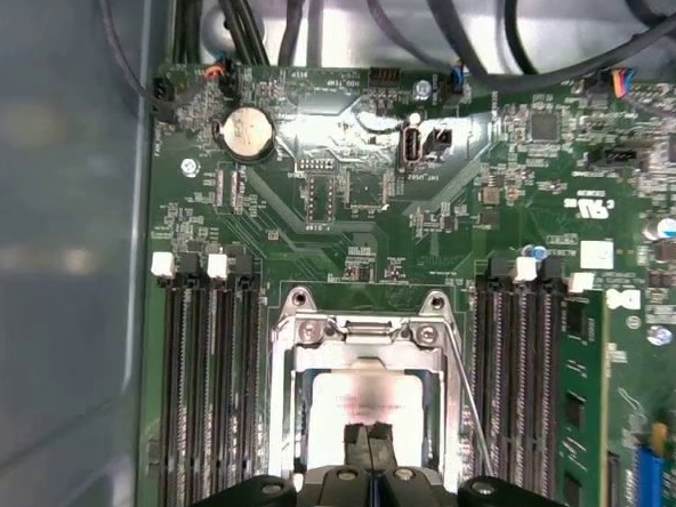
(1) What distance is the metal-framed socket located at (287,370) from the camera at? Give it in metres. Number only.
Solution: 0.180
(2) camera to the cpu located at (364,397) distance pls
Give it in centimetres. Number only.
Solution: 17.5
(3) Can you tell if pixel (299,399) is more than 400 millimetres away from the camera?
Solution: Nope.
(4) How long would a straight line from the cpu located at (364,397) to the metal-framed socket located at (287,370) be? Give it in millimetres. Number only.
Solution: 32
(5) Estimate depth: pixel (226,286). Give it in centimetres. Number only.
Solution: 18.0
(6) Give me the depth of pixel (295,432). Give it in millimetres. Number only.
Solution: 178
